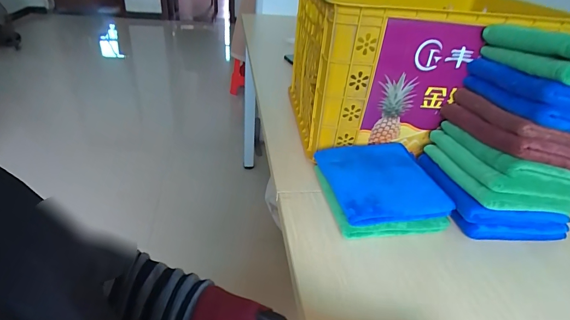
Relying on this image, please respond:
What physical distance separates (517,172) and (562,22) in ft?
1.01

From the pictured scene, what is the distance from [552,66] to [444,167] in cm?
21.0

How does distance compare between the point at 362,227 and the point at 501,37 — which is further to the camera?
the point at 501,37

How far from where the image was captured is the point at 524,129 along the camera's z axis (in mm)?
454

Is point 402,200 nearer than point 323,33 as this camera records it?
Yes

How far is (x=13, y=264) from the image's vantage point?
14.4cm

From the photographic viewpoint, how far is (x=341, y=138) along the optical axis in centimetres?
63.8

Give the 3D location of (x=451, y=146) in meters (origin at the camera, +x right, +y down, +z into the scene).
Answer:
(0.283, -0.024, 0.586)

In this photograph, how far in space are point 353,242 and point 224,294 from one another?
0.22 metres

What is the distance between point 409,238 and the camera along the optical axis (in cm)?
51.2

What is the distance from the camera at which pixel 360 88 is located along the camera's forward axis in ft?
1.94

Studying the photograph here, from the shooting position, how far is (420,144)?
2.161 feet

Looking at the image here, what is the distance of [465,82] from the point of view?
58.4 cm

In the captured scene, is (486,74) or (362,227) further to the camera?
(486,74)

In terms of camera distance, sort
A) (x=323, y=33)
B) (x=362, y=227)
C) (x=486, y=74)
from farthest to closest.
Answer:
(x=323, y=33), (x=486, y=74), (x=362, y=227)

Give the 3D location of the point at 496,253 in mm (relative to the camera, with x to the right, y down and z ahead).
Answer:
(316, 140, 513)

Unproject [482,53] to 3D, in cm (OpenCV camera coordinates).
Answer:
(33.1, -17.9, 57.6)

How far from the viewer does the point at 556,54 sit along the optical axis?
43.2cm

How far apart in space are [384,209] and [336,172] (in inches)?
3.98

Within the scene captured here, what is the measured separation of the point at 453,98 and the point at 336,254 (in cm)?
35.8

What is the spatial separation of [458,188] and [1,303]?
0.57m

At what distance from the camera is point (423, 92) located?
1.992ft

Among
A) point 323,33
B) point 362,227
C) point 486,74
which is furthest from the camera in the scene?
point 323,33
